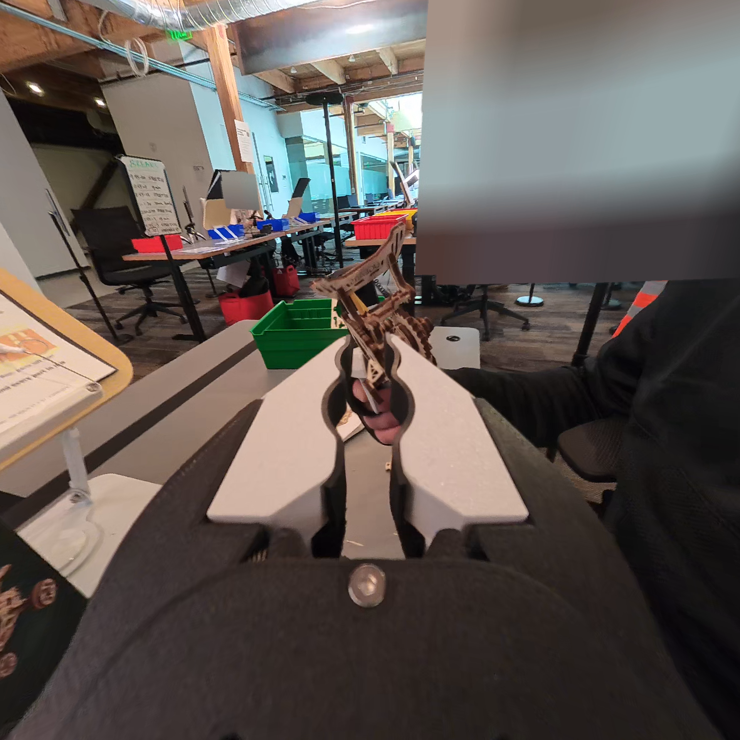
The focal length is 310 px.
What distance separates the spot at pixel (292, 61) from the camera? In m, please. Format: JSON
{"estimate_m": 3.61}
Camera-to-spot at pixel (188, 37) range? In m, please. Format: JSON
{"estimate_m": 3.88}
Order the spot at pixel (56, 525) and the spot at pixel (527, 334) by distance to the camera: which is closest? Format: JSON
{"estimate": "spot at pixel (56, 525)"}
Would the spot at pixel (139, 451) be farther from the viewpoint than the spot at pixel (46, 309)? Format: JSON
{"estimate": true}
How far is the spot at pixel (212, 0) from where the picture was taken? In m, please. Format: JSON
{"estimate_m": 3.00}
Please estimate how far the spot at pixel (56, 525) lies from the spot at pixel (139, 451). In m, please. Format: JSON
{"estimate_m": 0.14}
